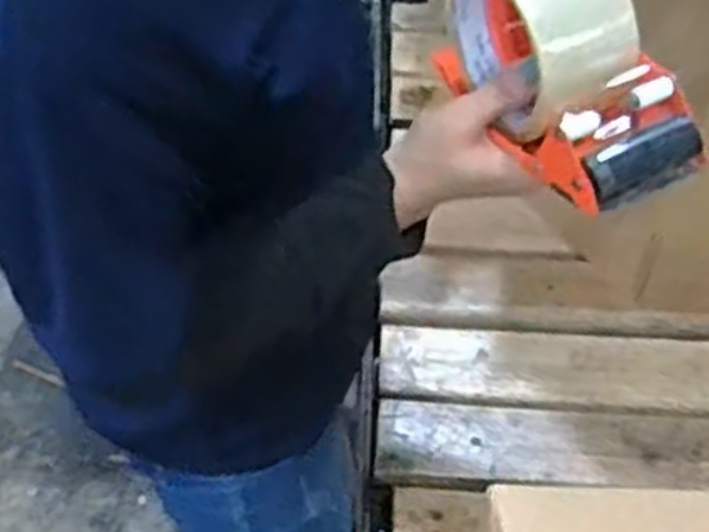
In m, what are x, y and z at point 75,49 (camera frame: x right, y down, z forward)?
(-0.125, -0.097, 0.436)

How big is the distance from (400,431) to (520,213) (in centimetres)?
30.4

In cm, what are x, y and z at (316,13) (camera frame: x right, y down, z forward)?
(-2.2, -14.5, 57.1)

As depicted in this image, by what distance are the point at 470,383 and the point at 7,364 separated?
3.379 ft

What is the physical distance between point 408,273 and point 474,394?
17.4 cm

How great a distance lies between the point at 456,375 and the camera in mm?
1065

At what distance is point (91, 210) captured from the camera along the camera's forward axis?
0.47m

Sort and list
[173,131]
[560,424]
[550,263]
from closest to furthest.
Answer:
[173,131] < [560,424] < [550,263]

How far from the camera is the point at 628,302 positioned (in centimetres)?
110.5

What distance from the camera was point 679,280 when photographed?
1.10 metres

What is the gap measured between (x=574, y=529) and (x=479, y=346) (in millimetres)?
644

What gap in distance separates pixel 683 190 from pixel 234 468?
596mm

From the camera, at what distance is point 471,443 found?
1.01 metres

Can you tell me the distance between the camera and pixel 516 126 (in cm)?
50.2

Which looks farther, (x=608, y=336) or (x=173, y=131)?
(x=608, y=336)

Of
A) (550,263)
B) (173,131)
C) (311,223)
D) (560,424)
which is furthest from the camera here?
(550,263)

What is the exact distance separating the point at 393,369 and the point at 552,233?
25.1 centimetres

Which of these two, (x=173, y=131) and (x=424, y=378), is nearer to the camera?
(x=173, y=131)

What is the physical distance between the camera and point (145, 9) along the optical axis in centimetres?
45.4

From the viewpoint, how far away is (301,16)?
21.68 inches

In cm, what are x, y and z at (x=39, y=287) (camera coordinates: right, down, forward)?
(-16.0, 1.1, 49.5)

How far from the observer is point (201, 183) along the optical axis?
1.640ft
